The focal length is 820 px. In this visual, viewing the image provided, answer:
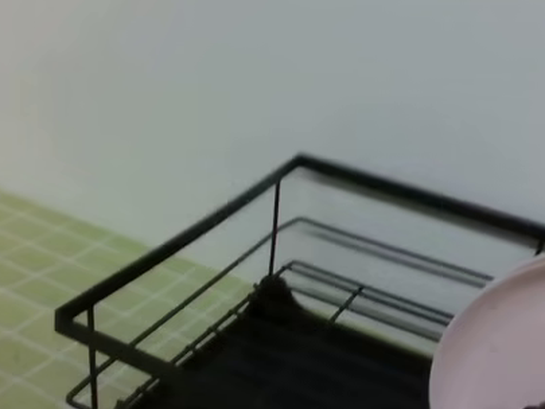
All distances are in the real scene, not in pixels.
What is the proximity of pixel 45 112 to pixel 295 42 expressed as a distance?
10.73 inches

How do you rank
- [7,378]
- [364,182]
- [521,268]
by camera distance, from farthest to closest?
[364,182] > [7,378] > [521,268]

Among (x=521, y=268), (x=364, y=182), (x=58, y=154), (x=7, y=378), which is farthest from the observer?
(x=58, y=154)

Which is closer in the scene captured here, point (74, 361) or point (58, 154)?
point (74, 361)

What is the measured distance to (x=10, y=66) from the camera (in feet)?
2.537

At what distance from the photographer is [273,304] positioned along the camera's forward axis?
65.7 cm

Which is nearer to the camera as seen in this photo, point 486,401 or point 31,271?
point 486,401

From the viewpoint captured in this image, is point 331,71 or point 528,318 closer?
point 528,318

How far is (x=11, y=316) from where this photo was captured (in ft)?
2.051

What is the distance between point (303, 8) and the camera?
0.625 m

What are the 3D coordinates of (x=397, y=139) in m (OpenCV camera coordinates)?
(0.095, -0.049, 0.629)

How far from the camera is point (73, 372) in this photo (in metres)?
0.570

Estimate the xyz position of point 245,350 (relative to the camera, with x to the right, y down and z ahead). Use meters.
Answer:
(-0.020, 0.109, 0.606)

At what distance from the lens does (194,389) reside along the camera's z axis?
1.258 ft

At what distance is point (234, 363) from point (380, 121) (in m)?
0.214

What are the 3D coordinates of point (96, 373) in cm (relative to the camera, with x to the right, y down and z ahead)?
(-10.1, 9.6, 46.1)

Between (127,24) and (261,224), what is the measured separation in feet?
0.666

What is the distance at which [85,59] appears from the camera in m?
0.732

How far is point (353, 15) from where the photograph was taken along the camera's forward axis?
610 mm

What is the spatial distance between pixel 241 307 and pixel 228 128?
0.158 metres

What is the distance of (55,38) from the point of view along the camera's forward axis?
737 millimetres

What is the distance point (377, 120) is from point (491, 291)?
21.0 centimetres

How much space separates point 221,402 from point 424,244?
0.311m
